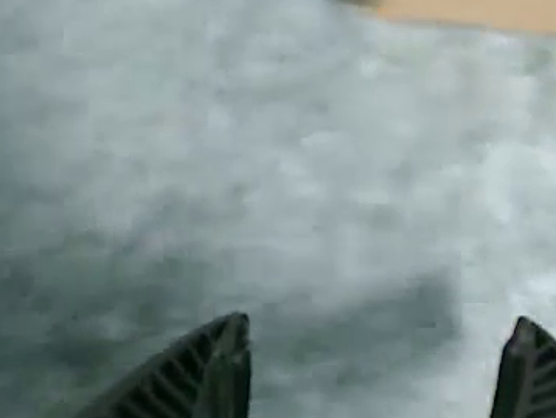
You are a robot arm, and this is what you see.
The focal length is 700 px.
### From the camera, how far is pixel column 462, row 185, in cm?
Roughly 13.4 cm.

### Please determine how far apart pixel column 24, row 167 and pixel column 101, row 61 are. [cm]
Roughly 2.5 cm.

### Let me know the depth of pixel column 302, row 76. [cm]
Roughly 13.7 cm.

### Tell me the distance between pixel column 109, row 115 and pixel column 462, row 185. [cm]
Roughly 6.9 cm.

### camera to pixel column 109, row 115 distance pls
[cm]
Roughly 13.6 cm.

